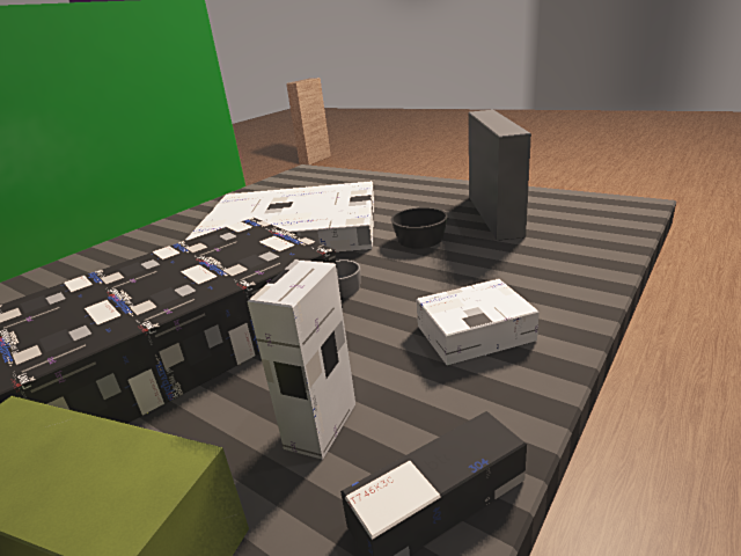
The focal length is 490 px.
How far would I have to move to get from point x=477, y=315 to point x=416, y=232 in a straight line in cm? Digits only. 16.5
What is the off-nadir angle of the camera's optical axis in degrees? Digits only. 63
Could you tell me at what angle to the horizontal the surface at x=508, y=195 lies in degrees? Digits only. 90
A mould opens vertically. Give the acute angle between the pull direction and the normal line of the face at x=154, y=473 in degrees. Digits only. 0
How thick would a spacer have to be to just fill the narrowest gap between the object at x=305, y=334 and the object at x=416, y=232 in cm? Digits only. 21.5
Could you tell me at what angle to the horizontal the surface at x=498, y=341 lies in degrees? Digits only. 90
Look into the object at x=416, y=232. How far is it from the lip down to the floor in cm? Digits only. 2.0
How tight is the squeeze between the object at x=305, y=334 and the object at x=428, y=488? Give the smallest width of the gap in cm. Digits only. 4.2
